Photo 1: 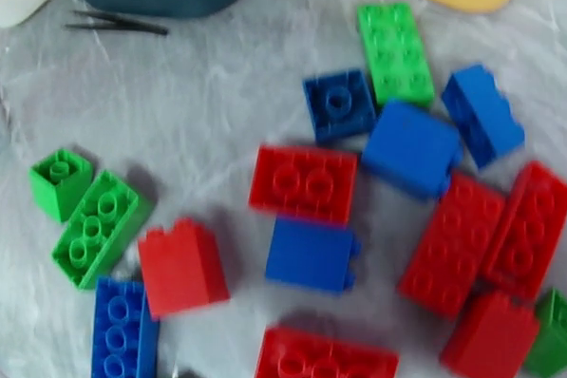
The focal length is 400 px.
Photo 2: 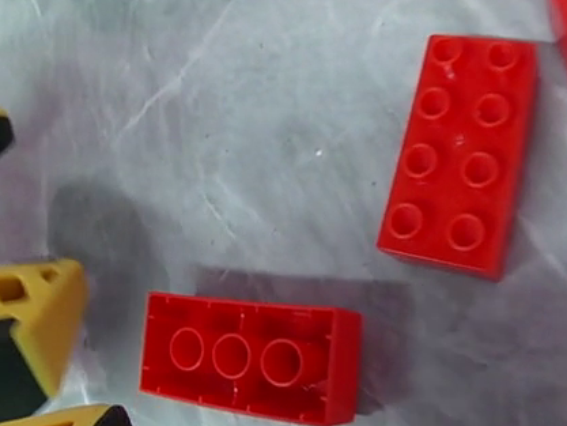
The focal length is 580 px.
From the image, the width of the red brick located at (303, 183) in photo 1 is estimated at 3.4cm.
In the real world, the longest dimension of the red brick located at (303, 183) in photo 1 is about 4.9cm.
